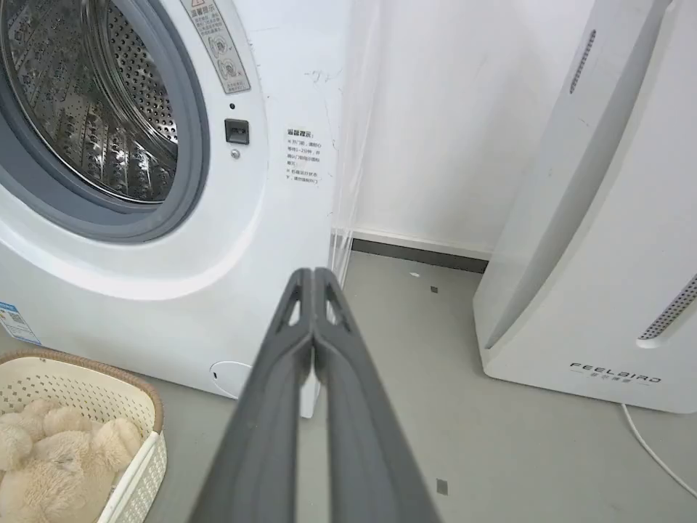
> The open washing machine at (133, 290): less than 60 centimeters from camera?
Yes
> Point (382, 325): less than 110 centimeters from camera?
Yes
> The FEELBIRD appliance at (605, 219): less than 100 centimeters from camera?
Yes
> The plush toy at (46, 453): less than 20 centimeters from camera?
No
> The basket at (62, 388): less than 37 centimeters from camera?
No
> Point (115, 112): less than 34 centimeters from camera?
No
